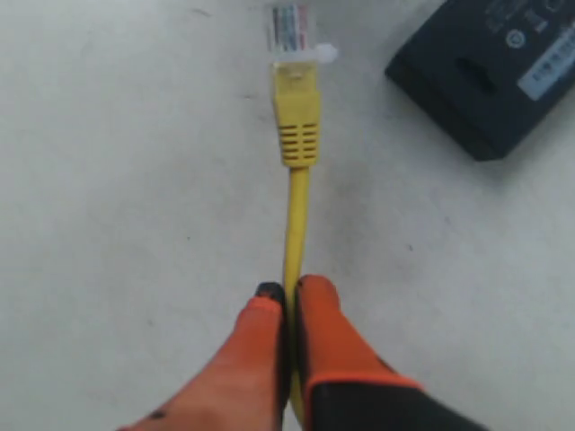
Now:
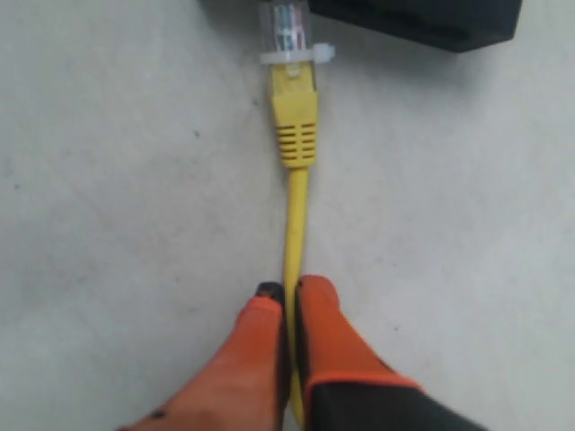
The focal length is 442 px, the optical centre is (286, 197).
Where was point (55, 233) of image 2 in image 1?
hidden
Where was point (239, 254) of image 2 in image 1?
[446, 325]
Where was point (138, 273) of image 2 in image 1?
[378, 343]
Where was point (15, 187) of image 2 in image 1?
hidden
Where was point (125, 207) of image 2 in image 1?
[365, 300]
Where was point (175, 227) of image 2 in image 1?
[398, 310]
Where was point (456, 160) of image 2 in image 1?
out of view
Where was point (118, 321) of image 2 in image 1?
hidden
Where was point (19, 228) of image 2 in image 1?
hidden
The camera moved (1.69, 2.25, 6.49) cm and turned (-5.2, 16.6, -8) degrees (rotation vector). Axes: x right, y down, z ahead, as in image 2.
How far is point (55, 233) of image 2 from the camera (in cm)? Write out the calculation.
Match in image 1: hidden, so can't triangulate
Depth ≈ 11.5 cm
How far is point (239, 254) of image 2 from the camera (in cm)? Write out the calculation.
Match in image 1: (446, 325)
Lens distortion: small
With the camera's turn undone = (446, 325) rotated by (5.2, -16.6, 8) degrees = (295, 288)
Shift in x = 295 - 239 = 56 px
Pixels from centre = 295 - 286 = 9 px
Depth = (focal length * move right - pixels from centre * move ahead) / shift = (442 * 1.69 - 9 * 6.49) / 56 = (746.98 - 58.41) / 56 = 688.57 / 56 = 12.3 cm
